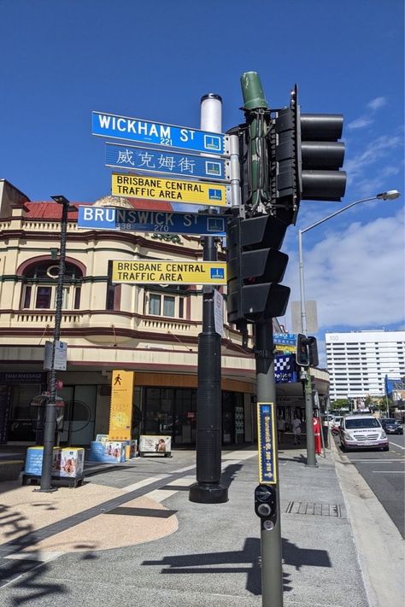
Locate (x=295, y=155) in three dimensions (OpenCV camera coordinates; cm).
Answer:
(81, -130, 412)

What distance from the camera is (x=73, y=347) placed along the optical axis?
797 inches

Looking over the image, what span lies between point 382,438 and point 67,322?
15.6 m

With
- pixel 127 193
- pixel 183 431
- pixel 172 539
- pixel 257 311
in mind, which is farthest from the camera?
pixel 183 431

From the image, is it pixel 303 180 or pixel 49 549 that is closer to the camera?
pixel 303 180

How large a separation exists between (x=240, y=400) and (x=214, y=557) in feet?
71.7

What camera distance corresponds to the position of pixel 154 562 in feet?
18.0

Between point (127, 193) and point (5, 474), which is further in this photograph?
point (5, 474)

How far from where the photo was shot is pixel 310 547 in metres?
6.13

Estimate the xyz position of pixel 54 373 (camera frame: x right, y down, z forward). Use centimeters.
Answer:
(-347, 164, 1096)

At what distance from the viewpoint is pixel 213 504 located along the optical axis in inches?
351

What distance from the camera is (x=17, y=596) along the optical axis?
445 centimetres

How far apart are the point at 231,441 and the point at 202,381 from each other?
17.4 meters

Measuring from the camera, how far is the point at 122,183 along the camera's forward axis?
208 inches

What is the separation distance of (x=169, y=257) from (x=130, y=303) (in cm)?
346

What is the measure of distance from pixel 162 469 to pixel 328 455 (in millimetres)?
8722

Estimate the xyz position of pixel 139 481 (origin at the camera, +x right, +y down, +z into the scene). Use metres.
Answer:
(-1.56, 4.44, 11.66)

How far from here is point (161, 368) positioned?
20562 mm

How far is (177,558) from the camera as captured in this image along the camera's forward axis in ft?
18.4

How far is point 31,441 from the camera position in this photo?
891 inches

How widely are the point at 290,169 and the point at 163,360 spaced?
17.0 metres

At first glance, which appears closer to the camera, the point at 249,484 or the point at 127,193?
the point at 127,193

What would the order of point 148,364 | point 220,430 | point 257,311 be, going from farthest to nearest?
point 148,364
point 220,430
point 257,311
